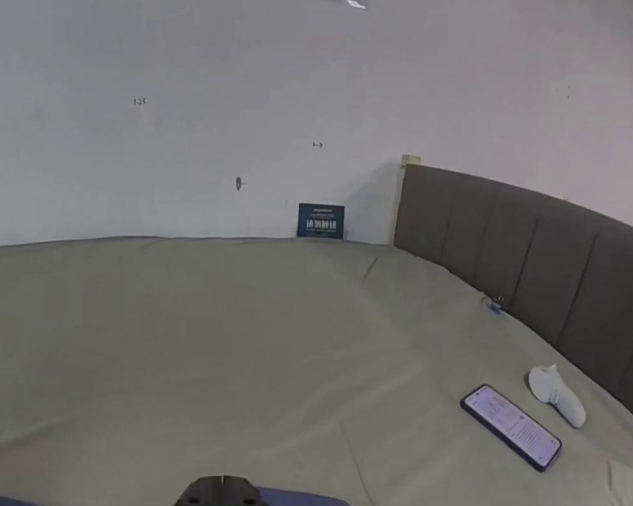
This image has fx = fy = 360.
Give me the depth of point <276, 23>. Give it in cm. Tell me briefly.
109.7 cm from the camera.

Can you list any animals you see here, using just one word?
None

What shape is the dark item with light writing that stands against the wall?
It looks rectangular.

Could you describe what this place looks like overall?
A bed with a plain beige-green cover fills most of the view, with a dark padded headboard on the right and a pale wall behind it. A few small things are lying on the bed, and a dark box or card with light writing stands against the wall. The wall has a few small dark marks on it.

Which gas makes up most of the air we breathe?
Nitrogen

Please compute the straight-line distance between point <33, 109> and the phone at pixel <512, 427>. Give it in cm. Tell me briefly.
It comes to 149.7 cm.

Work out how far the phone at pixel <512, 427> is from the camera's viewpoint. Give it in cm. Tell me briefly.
I'd say 43.3 cm.

